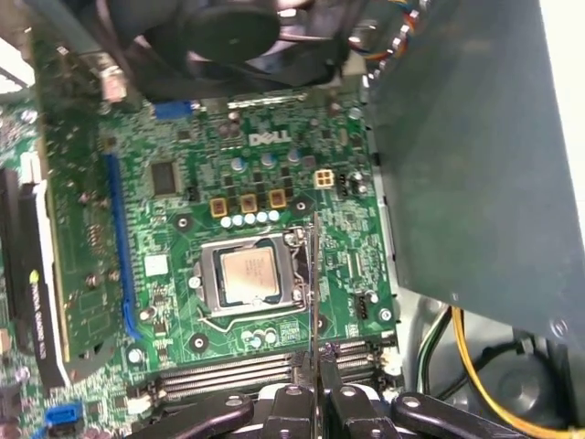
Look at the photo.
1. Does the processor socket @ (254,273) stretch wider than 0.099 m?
no
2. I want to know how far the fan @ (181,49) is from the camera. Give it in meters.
0.150 m
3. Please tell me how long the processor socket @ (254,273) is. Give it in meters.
0.066 m
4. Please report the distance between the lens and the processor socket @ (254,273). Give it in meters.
0.223 m
